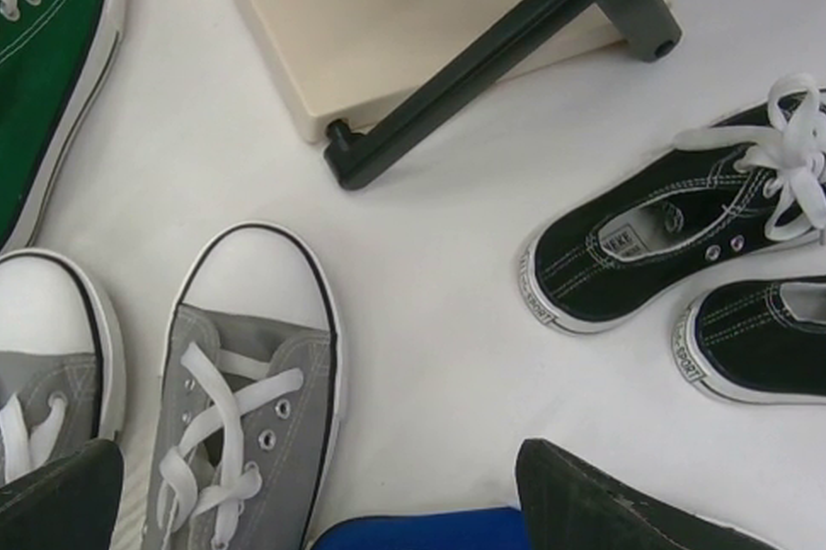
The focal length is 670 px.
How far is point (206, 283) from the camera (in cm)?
31.4
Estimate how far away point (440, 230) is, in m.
0.377
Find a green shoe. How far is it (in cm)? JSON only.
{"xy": [21, 53], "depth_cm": 32.7}
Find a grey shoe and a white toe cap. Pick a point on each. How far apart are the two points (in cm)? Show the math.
Grey shoe: pixel (252, 368), depth: about 29.4 cm
White toe cap: pixel (256, 271), depth: about 31.4 cm
Difference in the image plane: about 4.6 cm
Depth difference = 31.4 - 29.4 = 2.0 cm
Distance = sqrt(difference in the image plane^2 + depth difference^2) = sqrt(4.6^2 + 2.0^2) = 5.0 cm
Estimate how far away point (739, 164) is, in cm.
31.8
